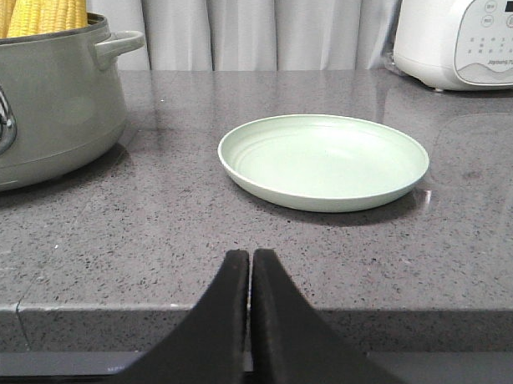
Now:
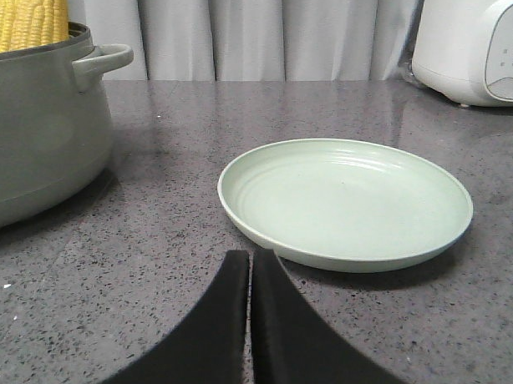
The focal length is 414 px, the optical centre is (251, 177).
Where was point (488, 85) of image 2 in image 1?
[457, 70]
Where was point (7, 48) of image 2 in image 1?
[35, 33]
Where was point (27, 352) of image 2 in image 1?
[69, 268]
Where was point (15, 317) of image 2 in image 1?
[56, 246]
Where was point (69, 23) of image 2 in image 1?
[88, 14]
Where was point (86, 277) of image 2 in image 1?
[111, 219]
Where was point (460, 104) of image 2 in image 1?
[435, 89]
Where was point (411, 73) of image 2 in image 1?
[393, 62]
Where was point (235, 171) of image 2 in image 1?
[232, 140]
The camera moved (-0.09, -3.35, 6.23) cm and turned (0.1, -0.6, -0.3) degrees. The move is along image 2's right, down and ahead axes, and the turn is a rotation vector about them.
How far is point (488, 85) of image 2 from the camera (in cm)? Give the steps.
In image 1: (457, 70)
Lens distortion: small
With the camera's turn undone = (457, 70) rotated by (-0.1, 0.6, 0.3) degrees = (463, 71)
Disparity in x = 463 - 488 = -25 px
Pixels from centre = 463 - 251 = 212 px
Depth = (focal length * move right - pixels from centre * move ahead) / disparity = (414 * (-0.09) - 212 * 6.23) / (-25) = (-37.26 - 1320.76) / (-25) = -1358.02 / (-25) = 54.3 cm
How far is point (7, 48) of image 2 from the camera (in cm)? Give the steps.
In image 1: (35, 33)
Lens distortion: small
With the camera's turn undone = (35, 33) rotated by (-0.1, 0.6, 0.3) degrees = (41, 33)
Disparity in x = 41 - 7 = 34 px
Pixels from centre = 41 - 251 = -210 px
Depth = (focal length * move right - pixels from centre * move ahead) / disparity = (414 * (-0.09) - (-210) * 6.23) / 34 = (-37.26 - (-1308.3)) / 34 = 1271.04 / 34 = 37.4 cm
